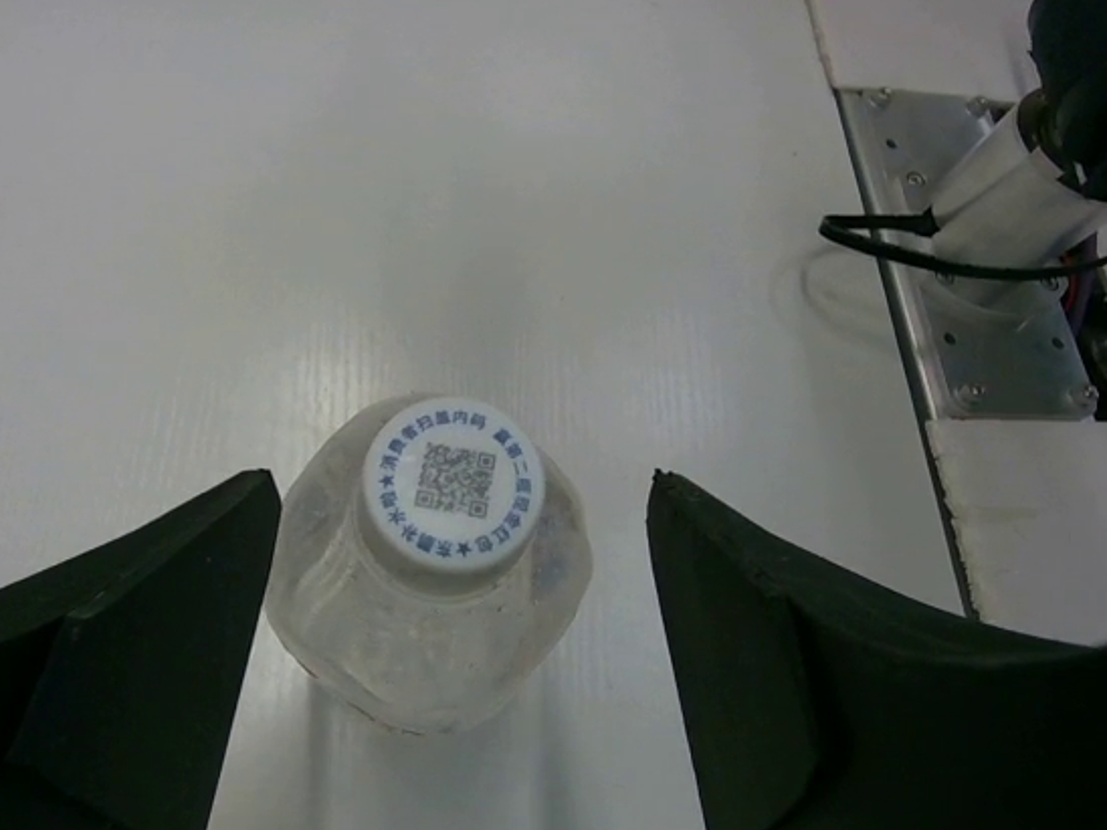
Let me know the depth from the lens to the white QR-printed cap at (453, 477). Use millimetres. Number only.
122

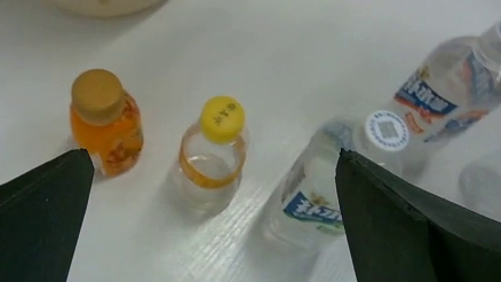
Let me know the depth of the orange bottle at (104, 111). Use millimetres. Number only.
349

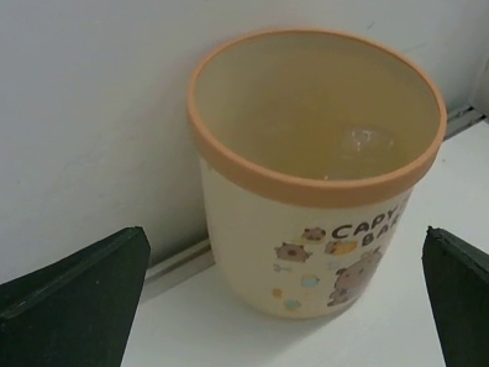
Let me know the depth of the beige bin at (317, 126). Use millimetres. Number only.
595

